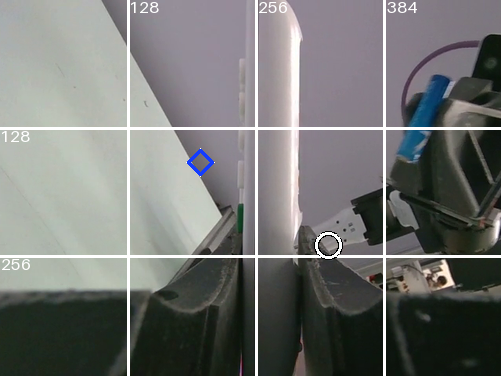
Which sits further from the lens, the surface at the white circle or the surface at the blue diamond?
surface at the blue diamond
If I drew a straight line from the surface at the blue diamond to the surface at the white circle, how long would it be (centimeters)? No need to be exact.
44
